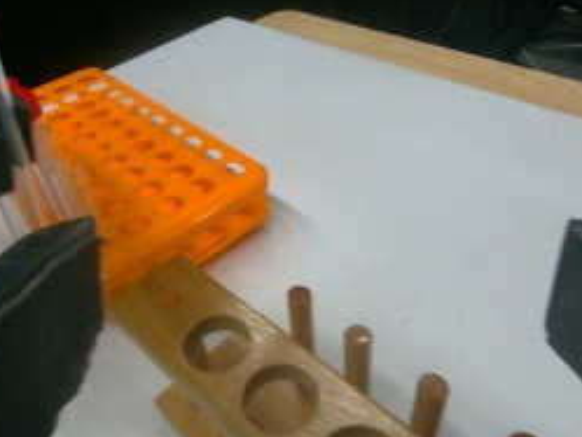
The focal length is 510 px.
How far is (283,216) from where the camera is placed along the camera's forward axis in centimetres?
34.2

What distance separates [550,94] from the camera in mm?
457

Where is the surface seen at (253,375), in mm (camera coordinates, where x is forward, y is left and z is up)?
(156, 12, -48)

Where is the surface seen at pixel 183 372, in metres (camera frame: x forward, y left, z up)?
(0.159, 0.034, -0.049)

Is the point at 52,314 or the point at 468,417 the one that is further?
the point at 468,417

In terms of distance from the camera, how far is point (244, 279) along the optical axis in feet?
0.990

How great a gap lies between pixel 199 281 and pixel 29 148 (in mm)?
75

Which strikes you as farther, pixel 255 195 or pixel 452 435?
pixel 255 195

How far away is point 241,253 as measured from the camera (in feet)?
1.044

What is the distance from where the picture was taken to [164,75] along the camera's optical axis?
20.74 inches

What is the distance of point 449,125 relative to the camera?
406 millimetres

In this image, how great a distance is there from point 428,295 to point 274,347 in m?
0.143

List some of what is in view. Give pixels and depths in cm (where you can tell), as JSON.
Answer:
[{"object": "wooden rack", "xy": [281, 391], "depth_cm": 16.1}, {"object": "orange rack", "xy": [153, 169], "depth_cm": 31.4}, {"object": "red-capped tube", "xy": [19, 99]}]

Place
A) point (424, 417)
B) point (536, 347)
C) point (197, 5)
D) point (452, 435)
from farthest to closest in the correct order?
point (197, 5) → point (536, 347) → point (452, 435) → point (424, 417)

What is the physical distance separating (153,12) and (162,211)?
1059 mm

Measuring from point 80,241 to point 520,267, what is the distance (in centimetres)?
27.0

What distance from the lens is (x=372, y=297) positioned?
0.932ft

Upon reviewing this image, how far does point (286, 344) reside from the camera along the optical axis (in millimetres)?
163
